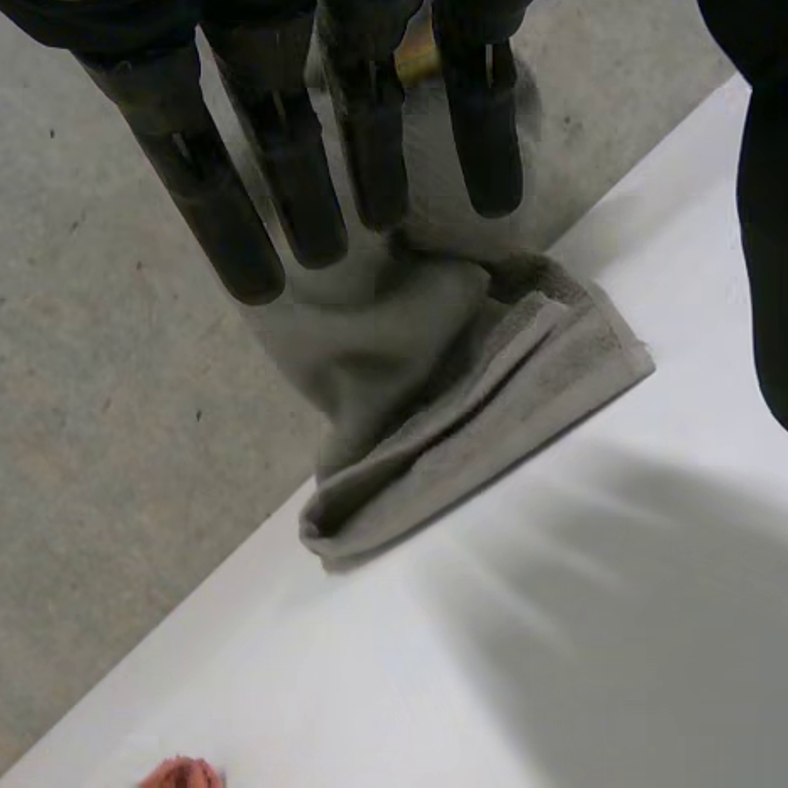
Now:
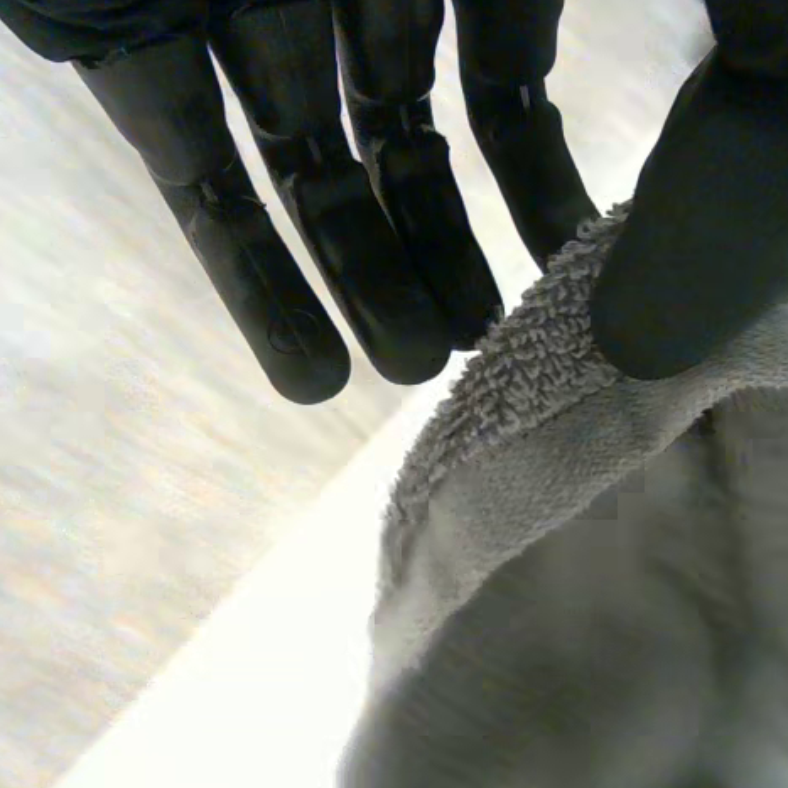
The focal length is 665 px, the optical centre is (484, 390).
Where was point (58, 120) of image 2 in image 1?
out of view
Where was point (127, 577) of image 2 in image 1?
[140, 455]
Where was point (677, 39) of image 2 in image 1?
out of view
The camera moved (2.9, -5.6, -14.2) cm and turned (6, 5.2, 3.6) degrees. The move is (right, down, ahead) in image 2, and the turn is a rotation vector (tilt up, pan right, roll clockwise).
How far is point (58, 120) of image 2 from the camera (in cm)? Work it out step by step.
Match in image 1: out of view, so can't triangulate
Depth: about 61.1 cm
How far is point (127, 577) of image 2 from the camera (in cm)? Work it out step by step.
Match in image 1: (140, 455)
Lens distortion: small
Corrected for the turn = (140, 455) rotated by (-6, -5.2, -3.6) degrees = (60, 557)
Shift in x = 60 - 127 = -67 px
Pixels from centre = 60 - 484 = -424 px
Depth = (focal length * move right - pixels from centre * move ahead) / shift = (665 * 2.9 - (-424) * (-14.2)) / (-67) = (1928.5 - 6020.8) / (-67) = -4092.3 / (-67) = 61.1 cm
